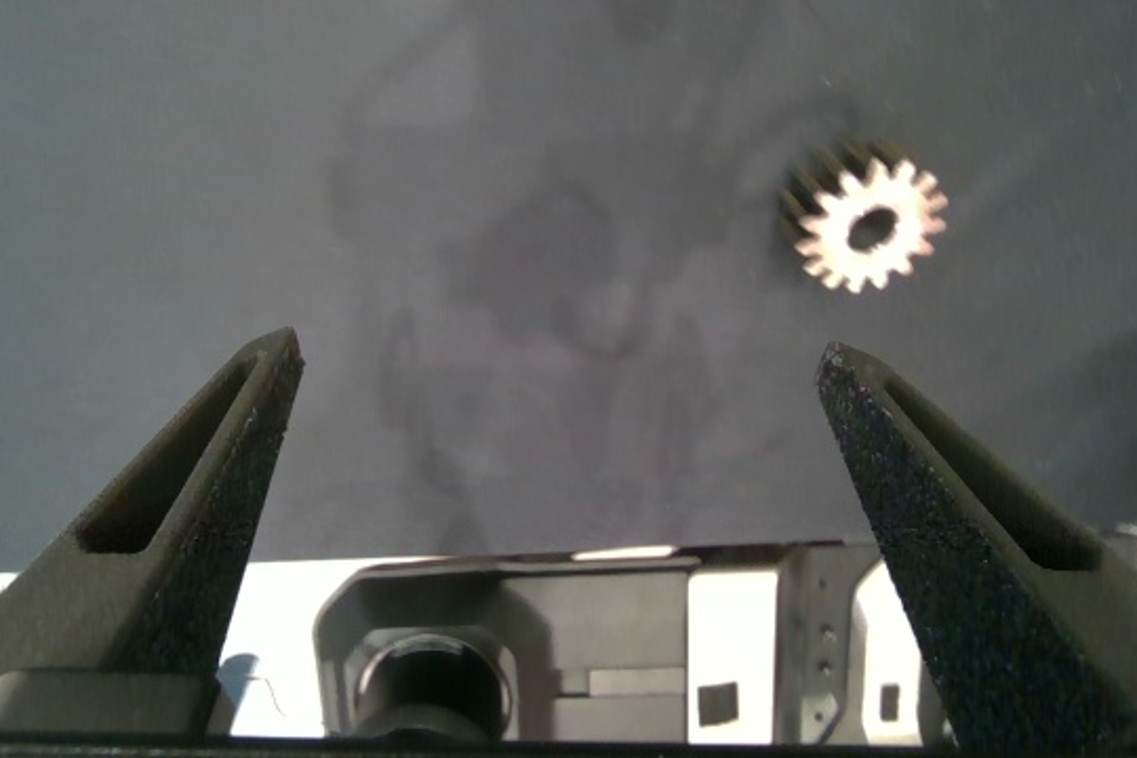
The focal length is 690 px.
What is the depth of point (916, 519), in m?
0.094
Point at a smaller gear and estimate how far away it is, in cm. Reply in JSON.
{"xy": [866, 203], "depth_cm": 19.7}
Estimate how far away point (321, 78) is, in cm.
20.2
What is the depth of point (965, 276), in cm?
24.0
